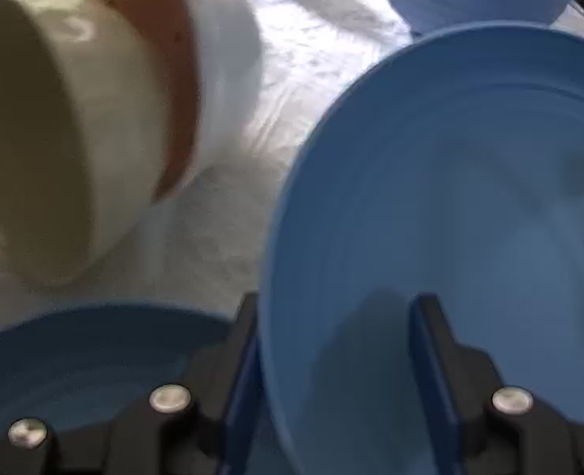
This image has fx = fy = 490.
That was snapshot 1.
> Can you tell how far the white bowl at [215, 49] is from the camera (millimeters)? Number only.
161
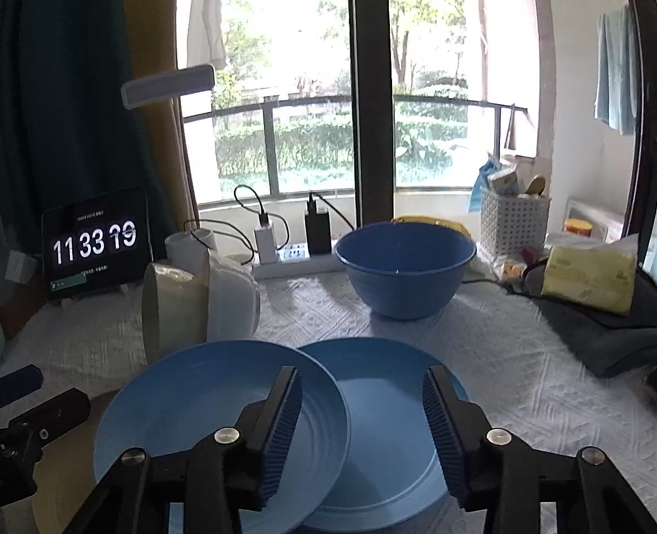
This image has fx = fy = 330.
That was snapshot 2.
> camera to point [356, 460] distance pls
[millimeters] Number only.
215
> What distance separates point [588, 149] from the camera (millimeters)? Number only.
1716
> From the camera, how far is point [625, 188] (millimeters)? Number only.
1517
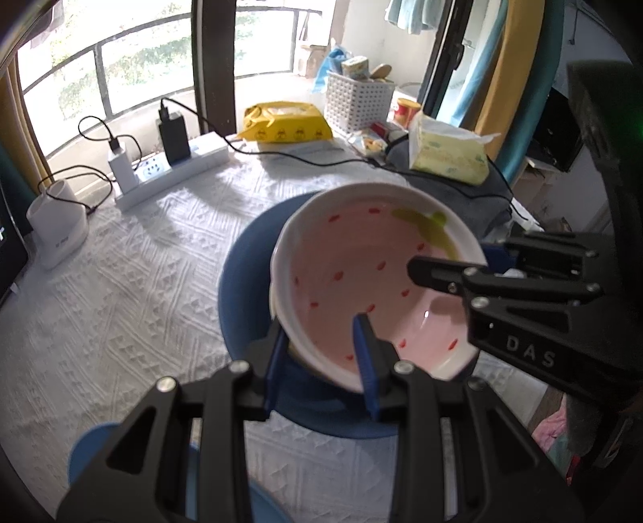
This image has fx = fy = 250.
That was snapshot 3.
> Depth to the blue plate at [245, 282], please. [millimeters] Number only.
141
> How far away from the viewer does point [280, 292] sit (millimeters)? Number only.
111
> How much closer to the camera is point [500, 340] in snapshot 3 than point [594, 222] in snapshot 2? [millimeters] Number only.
1551
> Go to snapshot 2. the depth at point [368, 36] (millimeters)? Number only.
508
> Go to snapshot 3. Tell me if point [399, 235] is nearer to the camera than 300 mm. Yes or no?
yes
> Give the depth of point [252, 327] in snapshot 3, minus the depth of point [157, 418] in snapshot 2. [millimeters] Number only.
-96
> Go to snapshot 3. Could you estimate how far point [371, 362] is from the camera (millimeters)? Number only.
82
